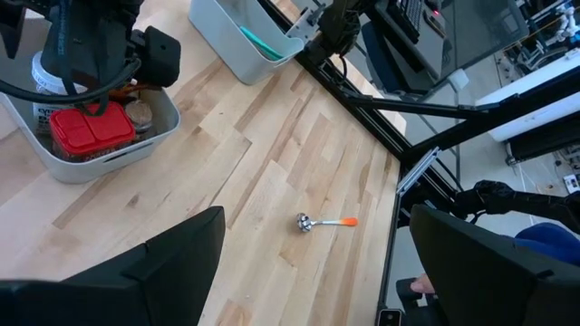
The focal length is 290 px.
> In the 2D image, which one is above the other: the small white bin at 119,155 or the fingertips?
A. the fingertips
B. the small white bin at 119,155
B. the small white bin at 119,155
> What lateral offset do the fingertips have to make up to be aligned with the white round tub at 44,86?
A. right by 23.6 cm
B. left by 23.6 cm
B. left by 23.6 cm
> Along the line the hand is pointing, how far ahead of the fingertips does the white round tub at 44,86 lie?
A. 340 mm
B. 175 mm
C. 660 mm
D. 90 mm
B. 175 mm
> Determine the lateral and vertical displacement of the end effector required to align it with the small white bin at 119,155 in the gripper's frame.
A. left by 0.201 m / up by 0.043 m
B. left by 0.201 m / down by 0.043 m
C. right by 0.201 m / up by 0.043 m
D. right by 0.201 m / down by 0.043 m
B. left by 0.201 m / down by 0.043 m
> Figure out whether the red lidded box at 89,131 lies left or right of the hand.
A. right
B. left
B. left
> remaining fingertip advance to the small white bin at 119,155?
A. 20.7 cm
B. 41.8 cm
A. 20.7 cm
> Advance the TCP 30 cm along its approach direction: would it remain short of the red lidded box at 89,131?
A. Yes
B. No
B. No
